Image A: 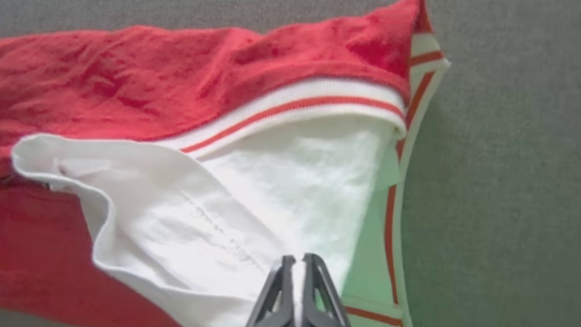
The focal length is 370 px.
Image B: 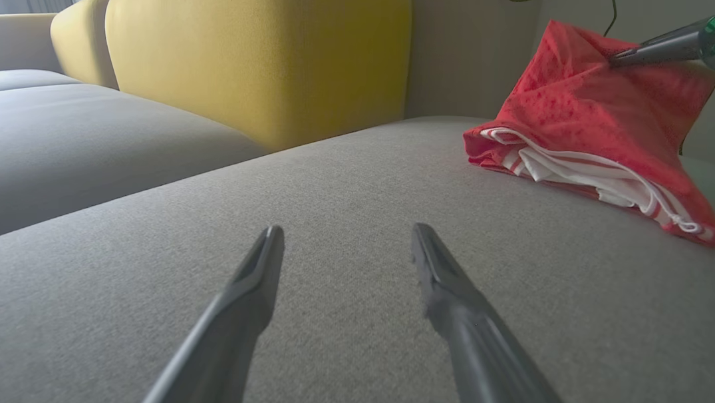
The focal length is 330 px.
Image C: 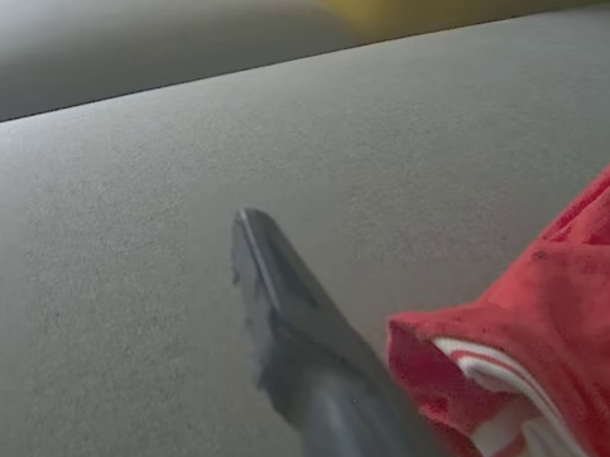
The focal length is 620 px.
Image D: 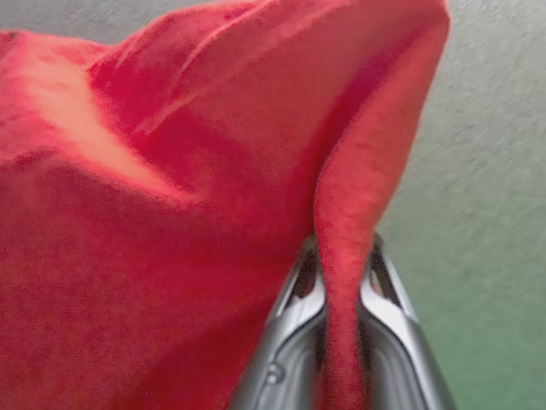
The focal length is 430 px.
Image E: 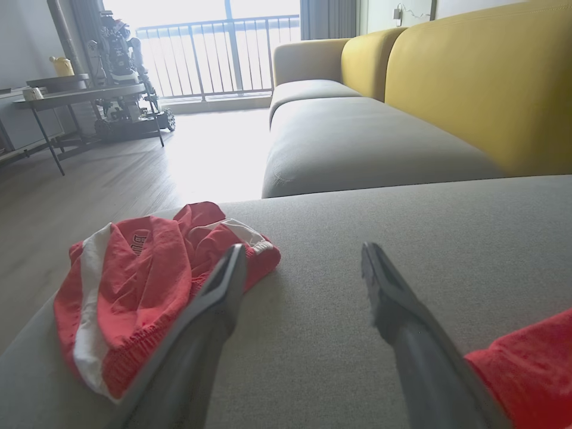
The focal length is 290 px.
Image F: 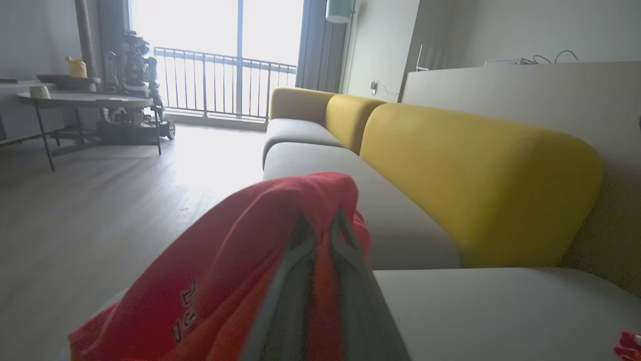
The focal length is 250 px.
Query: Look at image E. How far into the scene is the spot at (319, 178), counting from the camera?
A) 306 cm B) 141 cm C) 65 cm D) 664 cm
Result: C
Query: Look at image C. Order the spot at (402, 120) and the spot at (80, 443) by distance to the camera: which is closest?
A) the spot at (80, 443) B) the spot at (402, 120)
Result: A
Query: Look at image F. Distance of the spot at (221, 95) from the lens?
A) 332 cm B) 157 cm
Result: A
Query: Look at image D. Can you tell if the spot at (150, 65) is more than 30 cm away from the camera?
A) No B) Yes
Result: A
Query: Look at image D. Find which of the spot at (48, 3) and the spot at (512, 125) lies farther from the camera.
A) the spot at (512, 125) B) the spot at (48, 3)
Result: B
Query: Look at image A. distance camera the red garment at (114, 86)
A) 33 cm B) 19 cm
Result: B
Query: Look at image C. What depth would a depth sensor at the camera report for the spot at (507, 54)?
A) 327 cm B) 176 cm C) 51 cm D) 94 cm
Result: C
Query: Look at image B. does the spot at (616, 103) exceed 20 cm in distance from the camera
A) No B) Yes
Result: B
